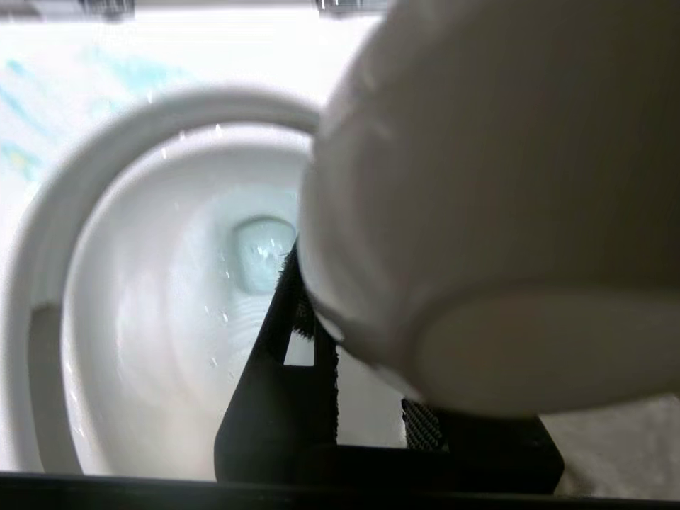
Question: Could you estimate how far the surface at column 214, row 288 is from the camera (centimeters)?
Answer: 45.7

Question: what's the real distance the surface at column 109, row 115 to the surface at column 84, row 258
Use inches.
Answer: 4.9

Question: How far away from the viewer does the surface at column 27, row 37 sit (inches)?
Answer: 11.0

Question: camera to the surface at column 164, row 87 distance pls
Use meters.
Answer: 0.285

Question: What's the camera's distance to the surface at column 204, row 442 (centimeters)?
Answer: 40.1

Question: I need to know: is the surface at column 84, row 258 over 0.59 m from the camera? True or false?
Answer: false

